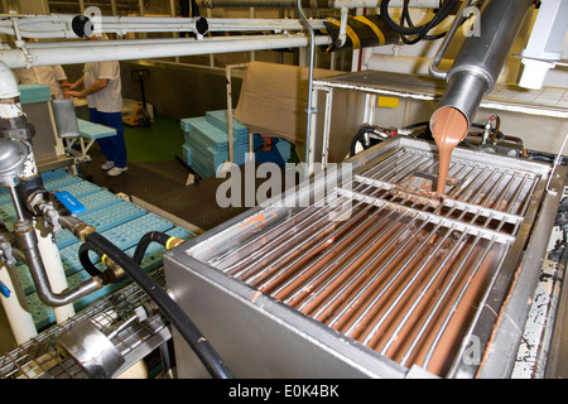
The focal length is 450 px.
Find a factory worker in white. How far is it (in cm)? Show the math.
Pixel: (105, 109)
Endpoints: (91, 37), (119, 174)
Apparent size = √((119 − 91)² + (174 − 37)²) = 140 px
Real size ≈ 136.5 cm
Depth = focal length × real size / apparent size = 450 × 136.5 / 140 = 438.8 cm
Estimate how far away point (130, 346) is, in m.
1.575
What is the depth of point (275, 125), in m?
3.920
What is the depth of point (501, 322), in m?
1.394
